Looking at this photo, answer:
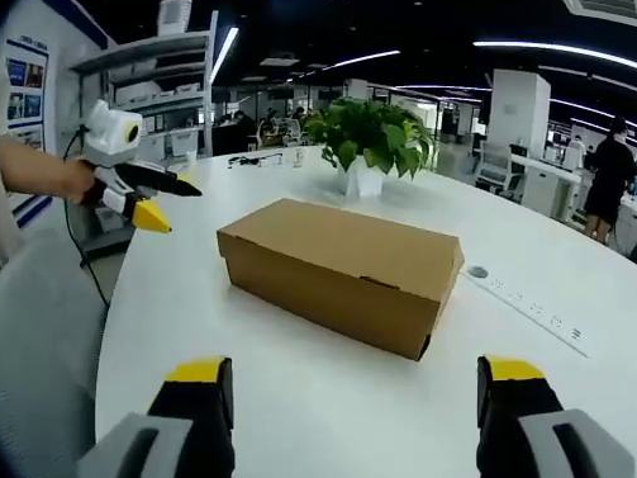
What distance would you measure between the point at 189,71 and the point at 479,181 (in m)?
4.191

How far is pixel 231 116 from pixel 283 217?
6.816 meters

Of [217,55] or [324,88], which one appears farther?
[324,88]

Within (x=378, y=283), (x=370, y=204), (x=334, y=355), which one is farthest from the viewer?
(x=370, y=204)

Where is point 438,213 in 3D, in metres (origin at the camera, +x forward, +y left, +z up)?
(0.666, -0.323, 0.070)

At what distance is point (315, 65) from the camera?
5644 millimetres

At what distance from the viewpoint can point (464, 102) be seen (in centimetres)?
483.8

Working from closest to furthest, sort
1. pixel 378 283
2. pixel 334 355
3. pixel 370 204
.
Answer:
1. pixel 378 283
2. pixel 334 355
3. pixel 370 204

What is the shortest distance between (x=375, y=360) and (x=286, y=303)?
0.133 m

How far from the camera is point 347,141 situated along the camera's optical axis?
624mm

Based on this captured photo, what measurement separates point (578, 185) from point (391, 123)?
108.49 inches

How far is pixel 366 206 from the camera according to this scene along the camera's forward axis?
0.703 meters

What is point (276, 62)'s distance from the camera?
5.408 meters

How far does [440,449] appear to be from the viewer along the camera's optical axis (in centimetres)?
15.9

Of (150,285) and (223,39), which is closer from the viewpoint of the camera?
(150,285)

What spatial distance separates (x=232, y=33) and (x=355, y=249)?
4866mm

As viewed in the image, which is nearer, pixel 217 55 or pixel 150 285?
pixel 150 285

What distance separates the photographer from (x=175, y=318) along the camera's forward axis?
0.320 metres

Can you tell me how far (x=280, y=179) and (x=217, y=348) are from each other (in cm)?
78.0

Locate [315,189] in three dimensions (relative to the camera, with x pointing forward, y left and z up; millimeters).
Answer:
(854, 10, 160)

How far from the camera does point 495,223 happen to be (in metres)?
0.609

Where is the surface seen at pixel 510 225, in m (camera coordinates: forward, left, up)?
(0.601, -0.531, 0.042)

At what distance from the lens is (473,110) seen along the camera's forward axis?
4.740m
